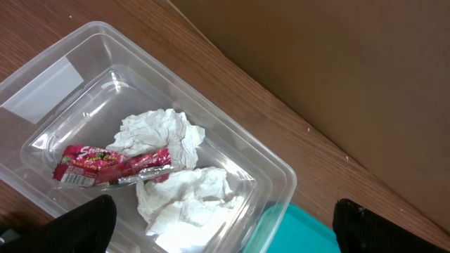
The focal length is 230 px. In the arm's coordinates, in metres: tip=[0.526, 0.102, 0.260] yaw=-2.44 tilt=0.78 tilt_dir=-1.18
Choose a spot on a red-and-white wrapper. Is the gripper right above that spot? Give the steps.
Red-and-white wrapper: pixel (93, 166)
Spot straight below the gripper: (174, 197)
Offset right in the image: about -0.105 m
Offset up in the image: about 0.037 m
Image right, in the arm's axes = (cos(yaw), sin(yaw)) = (cos(-2.44), sin(-2.44)) = (-0.764, -0.645)
Image up, in the arm's axes = (-sin(yaw), cos(yaw)) = (0.645, -0.764)
Move = offset right * image right + offset up * image up = -0.105 * (-0.764, -0.645) + 0.037 * (0.645, -0.764) = (0.104, 0.039) m
Goal = tip + move = (0.526, 0.102) + (0.104, 0.039) = (0.630, 0.141) m
Length of the move = sqrt(0.104^2 + 0.039^2) = 0.111 m
Lined up (within 0.02 m)? 0.111 >= 0.02, so no
